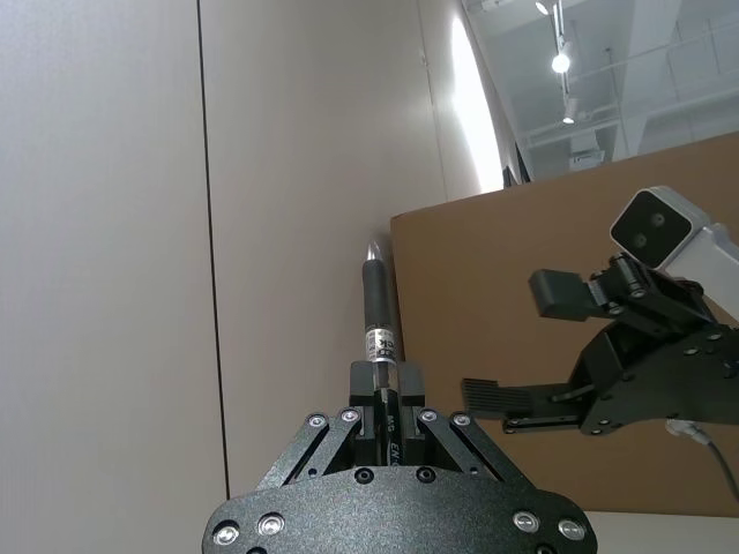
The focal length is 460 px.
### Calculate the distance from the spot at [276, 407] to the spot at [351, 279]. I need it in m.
0.263 m.

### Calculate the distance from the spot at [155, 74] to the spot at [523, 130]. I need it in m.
4.495 m.

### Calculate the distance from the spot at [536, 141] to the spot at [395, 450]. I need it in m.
4.832 m.

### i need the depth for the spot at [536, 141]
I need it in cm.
446.5 cm.

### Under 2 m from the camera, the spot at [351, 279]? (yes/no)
Yes.

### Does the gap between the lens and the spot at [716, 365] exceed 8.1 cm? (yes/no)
Yes.

